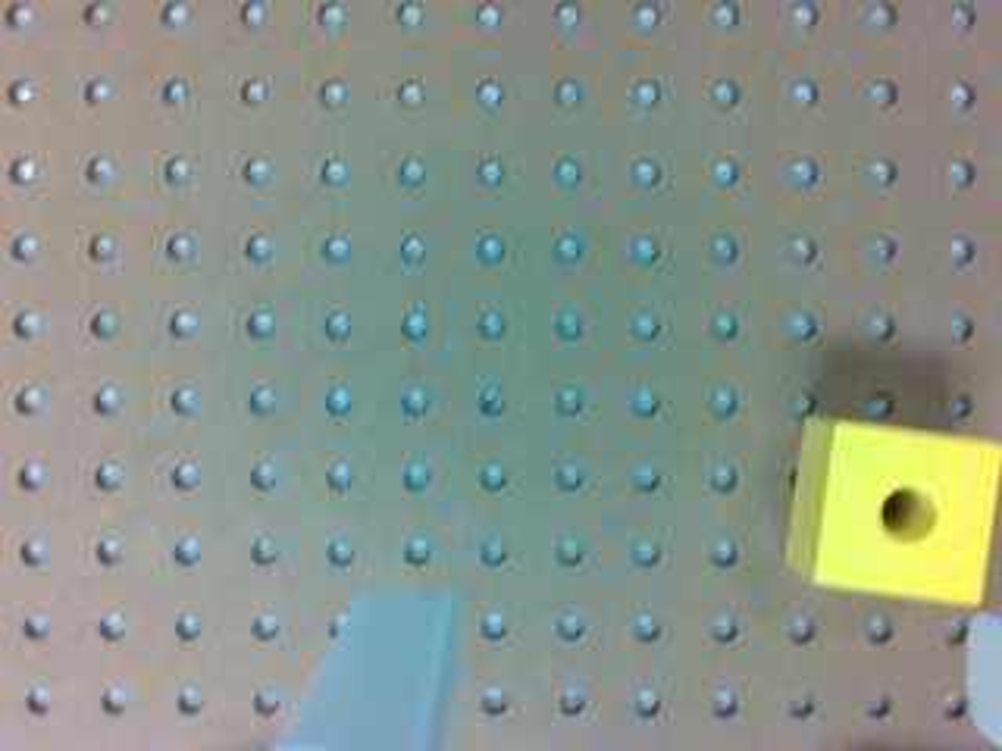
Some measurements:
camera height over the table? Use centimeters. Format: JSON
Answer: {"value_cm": 31.4}
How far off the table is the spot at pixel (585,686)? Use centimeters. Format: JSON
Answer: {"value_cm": 0.0}
